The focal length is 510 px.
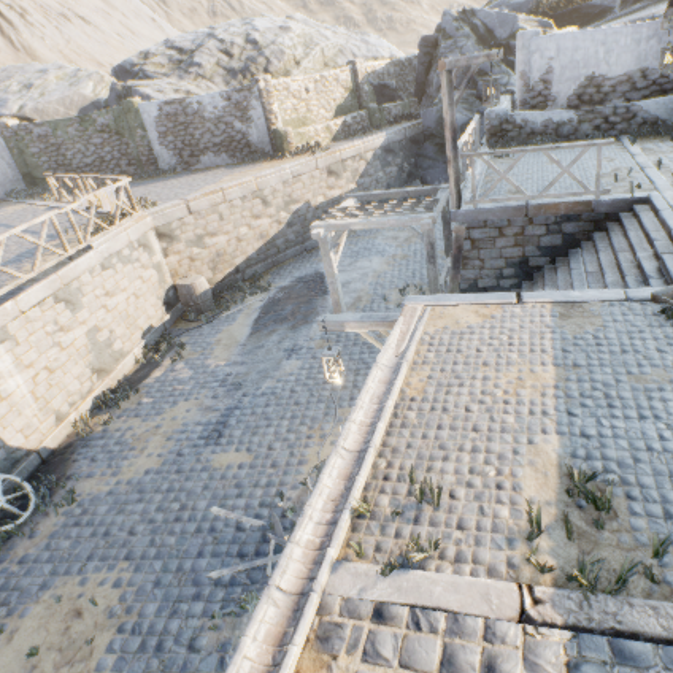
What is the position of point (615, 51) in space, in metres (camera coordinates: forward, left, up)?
(14.37, -8.22, 8.36)

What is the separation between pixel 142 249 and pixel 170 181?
722cm

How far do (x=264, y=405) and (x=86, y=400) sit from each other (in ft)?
15.1

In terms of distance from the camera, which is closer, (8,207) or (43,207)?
(43,207)

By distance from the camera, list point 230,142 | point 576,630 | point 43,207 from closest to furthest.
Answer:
point 576,630 → point 43,207 → point 230,142

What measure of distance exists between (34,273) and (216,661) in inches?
373

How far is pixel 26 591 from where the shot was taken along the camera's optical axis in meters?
8.61

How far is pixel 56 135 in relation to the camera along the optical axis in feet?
81.5

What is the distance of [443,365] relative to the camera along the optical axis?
5960 mm

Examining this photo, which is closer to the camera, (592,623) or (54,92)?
(592,623)

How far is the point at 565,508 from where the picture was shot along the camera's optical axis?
3834 millimetres

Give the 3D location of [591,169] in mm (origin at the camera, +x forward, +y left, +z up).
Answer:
(12340, -6461, 4217)

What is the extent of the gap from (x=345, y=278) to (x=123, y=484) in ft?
33.0

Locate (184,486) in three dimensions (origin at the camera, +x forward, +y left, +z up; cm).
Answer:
(1003, 286, -290)

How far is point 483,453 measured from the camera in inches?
180

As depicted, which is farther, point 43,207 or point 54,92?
point 54,92

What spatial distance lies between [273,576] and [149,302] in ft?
45.6

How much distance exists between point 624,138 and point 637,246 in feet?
25.6

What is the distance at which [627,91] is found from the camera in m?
14.7

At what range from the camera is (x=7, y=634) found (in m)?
7.96

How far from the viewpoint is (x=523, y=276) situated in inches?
456

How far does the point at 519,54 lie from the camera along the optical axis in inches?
614

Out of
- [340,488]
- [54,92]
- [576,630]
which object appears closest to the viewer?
[576,630]
